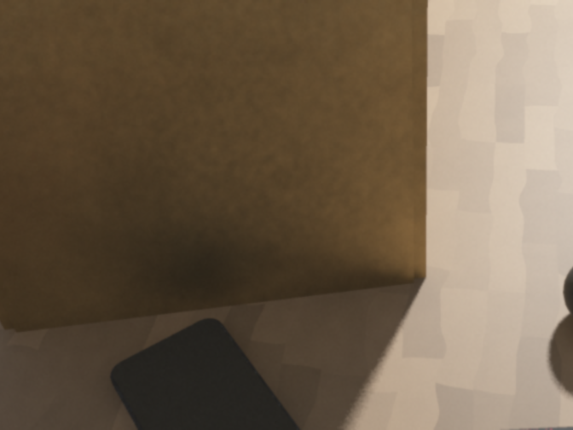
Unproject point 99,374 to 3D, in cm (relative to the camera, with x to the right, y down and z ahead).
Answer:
(-11.0, 9.3, 51.4)

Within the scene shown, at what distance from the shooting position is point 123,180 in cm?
46.7

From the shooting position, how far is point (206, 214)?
48.8 centimetres

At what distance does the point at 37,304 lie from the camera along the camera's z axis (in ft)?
1.733

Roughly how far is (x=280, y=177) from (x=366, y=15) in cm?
10.5

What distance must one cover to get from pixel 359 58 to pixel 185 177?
0.115 metres

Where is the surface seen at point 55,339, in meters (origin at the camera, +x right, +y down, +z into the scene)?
(-0.142, 0.076, 0.537)

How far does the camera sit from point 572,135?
0.625m

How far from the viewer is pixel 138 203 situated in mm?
479

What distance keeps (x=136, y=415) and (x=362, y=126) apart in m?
0.200

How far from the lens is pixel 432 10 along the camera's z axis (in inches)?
30.15

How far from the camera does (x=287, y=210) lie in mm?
490

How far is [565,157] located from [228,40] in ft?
0.980

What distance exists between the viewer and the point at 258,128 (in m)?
0.450

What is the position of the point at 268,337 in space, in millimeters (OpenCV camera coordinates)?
(-11, 73, 521)

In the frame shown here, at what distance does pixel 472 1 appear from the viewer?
0.770m
